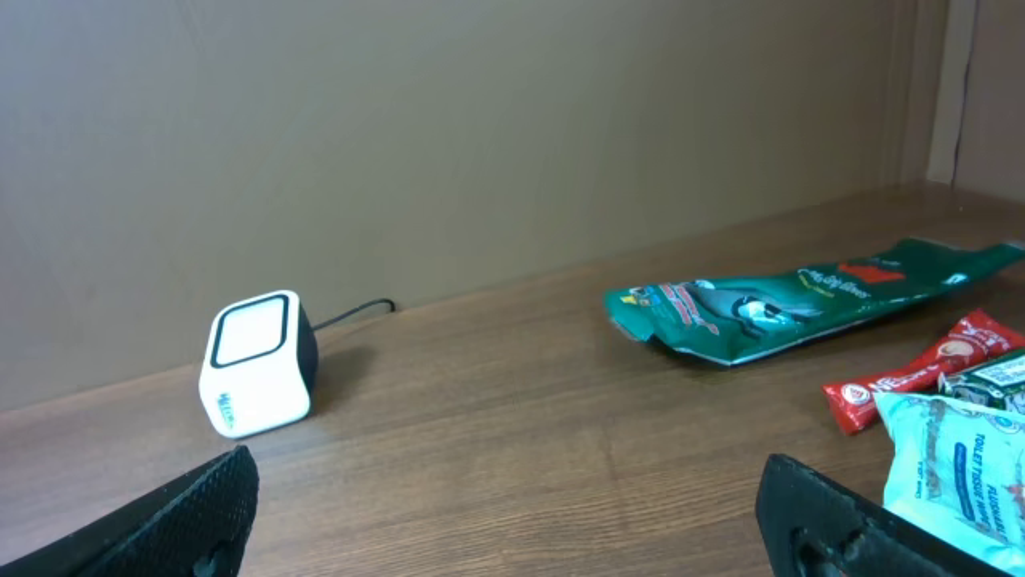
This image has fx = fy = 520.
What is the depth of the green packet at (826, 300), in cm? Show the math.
Actual span: about 27.8 cm
Edges: (627, 336), (999, 270)
Span in the image = sqrt((999 - 627)^2 + (336 - 270)^2) = 378 px
Distance = focal length * actual span / span in the image = 520 * 27.8 / 378 = 38.2 cm
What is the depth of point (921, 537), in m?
0.06
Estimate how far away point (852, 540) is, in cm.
7.0
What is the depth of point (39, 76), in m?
0.51
